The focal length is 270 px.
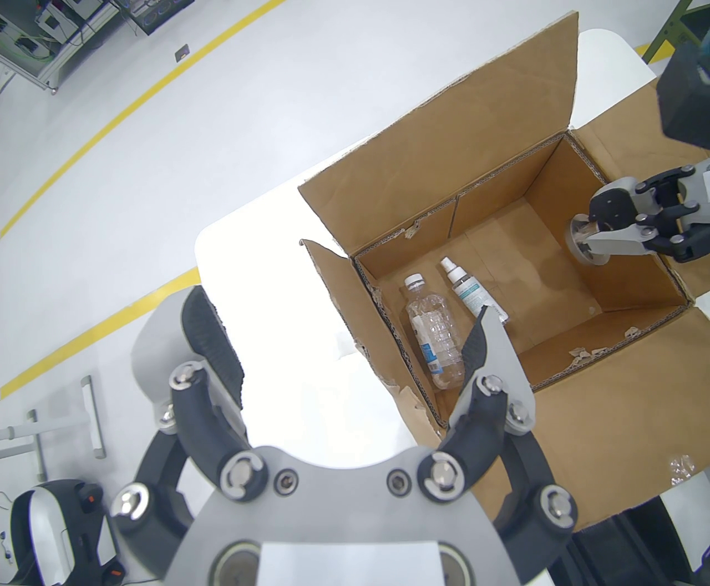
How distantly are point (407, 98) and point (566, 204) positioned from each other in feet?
3.73

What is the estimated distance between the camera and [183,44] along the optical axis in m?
1.69

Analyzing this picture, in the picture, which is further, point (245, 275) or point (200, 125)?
point (200, 125)

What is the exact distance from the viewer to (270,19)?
1.50m

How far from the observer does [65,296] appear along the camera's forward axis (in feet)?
5.39

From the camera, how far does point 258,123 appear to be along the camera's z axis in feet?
4.58

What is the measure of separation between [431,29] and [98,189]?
2.24m

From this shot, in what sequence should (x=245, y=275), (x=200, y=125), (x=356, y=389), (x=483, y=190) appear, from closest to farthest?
1. (x=483, y=190)
2. (x=356, y=389)
3. (x=245, y=275)
4. (x=200, y=125)

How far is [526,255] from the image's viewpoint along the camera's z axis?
433 mm

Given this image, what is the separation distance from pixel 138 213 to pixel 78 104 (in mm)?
1509

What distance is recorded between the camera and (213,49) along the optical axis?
159.5 cm

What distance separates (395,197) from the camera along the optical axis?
0.984 feet

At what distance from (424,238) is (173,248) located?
1.50 meters

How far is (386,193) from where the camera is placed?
0.29 m

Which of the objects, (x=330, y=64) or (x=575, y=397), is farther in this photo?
(x=330, y=64)

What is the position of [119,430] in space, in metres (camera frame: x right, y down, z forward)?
(-1.251, 0.739, 1.375)

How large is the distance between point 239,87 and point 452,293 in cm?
176.9

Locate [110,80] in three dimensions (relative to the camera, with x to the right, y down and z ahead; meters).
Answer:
(-1.857, -1.694, 1.874)

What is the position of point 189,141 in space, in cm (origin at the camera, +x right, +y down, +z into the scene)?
(-92.8, -91.5, 151.6)

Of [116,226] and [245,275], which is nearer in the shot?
[245,275]

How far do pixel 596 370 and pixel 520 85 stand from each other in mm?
295

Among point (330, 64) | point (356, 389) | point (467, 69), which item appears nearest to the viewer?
point (356, 389)

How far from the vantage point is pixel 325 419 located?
0.49 metres
